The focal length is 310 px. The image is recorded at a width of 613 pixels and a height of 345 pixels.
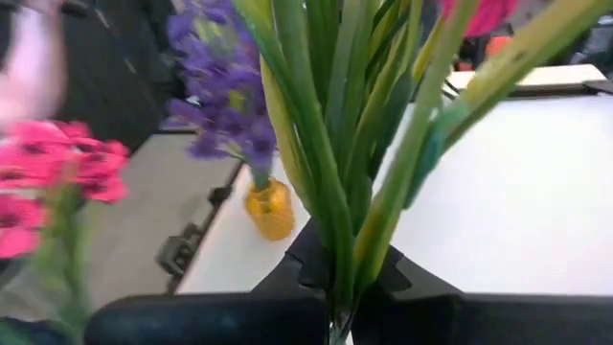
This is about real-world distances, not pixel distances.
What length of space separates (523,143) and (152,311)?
68.2 centimetres

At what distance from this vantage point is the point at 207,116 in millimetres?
248

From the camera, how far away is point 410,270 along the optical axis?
68 mm

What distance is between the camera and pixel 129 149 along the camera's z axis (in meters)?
2.450

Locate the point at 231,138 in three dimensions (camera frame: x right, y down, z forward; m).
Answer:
(-0.061, -0.028, 0.245)

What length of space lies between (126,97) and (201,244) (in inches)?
92.39

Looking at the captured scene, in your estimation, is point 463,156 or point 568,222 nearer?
point 568,222

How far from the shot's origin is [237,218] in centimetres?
56.1

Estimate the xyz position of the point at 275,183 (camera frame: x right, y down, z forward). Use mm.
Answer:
(-50, 14, 471)

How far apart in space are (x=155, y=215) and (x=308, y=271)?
2036mm

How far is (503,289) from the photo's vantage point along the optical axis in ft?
1.278

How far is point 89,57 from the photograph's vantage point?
208.6 centimetres

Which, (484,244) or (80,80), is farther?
(80,80)

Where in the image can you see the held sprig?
[335,144]

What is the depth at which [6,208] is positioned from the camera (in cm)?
16.4

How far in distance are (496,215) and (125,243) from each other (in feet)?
6.060

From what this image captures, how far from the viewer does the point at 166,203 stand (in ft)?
6.335
